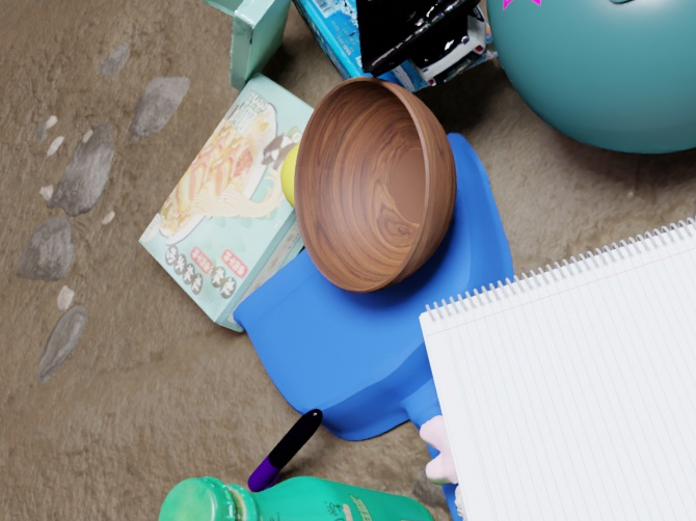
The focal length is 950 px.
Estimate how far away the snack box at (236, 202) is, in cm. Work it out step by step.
Opposite edges: (311, 107), (185, 292)
True size ≈ 19.8 cm
Apparent size = √((311 − 185)² + (292 − 107)²) = 224 px
Distance = focal length × true size / apparent size = 950 × 19.8 / 224 = 84.0 cm
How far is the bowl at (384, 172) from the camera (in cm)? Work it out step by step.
Opposite edges: (374, 78), (374, 292)
True size ≈ 15.0 cm
Apparent size = 292 − 78 = 214 px
Distance = focal length × true size / apparent size = 950 × 15.0 / 214 = 66.6 cm
